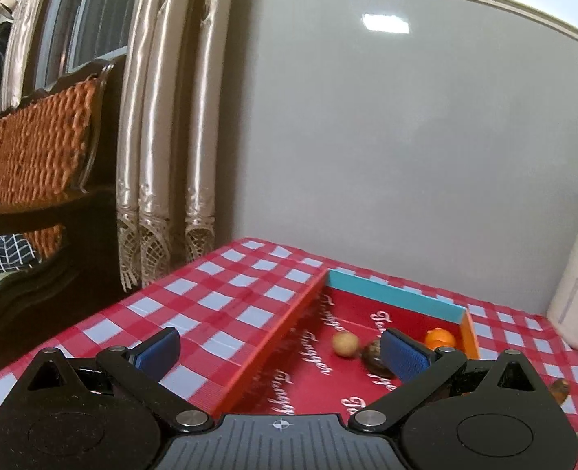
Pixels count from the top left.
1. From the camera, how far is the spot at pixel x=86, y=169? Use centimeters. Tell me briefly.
From where the picture was taken, the spot at pixel x=86, y=169 is about 57 centimeters away.
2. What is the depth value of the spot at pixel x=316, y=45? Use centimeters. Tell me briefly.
Relative to the camera, the spot at pixel x=316, y=45 sits at a depth of 49 centimeters.
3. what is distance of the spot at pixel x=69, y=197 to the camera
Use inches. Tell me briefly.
The range from the camera to the spot at pixel x=69, y=197 is 20 inches.
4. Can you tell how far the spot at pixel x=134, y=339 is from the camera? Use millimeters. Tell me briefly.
The spot at pixel x=134, y=339 is at a depth of 257 millimeters.
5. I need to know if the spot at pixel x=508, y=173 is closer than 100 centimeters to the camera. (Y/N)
Y
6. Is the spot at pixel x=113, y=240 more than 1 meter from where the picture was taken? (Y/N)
N
